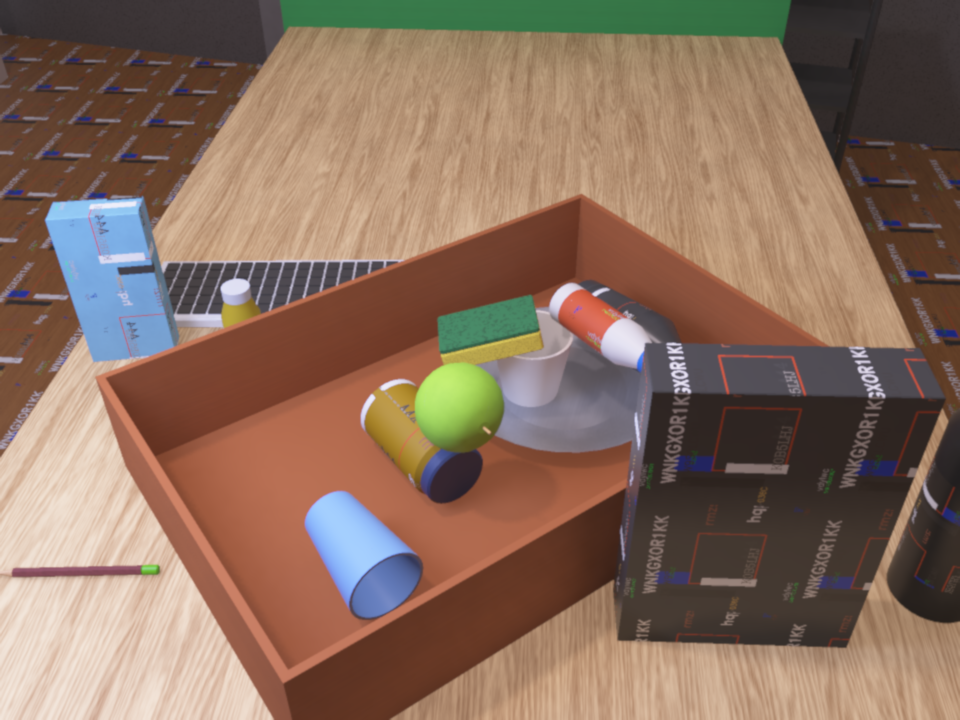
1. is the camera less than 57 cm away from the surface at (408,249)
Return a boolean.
False
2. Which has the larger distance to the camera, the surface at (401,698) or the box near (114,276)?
The box near (114,276).
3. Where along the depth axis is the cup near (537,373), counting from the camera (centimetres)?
Around 99.0 cm.
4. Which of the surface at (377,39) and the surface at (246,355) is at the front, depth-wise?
The surface at (246,355).
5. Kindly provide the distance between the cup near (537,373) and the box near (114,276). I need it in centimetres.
Around 47.5 cm.
